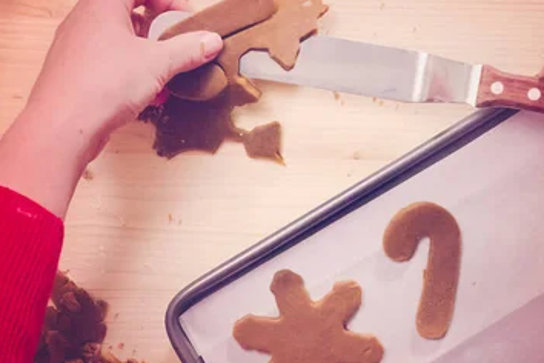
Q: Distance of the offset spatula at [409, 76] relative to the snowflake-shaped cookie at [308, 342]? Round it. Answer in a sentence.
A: Taking depth into account, the snowflake-shaped cookie at [308, 342] and the offset spatula at [409, 76] are 18 cm apart.
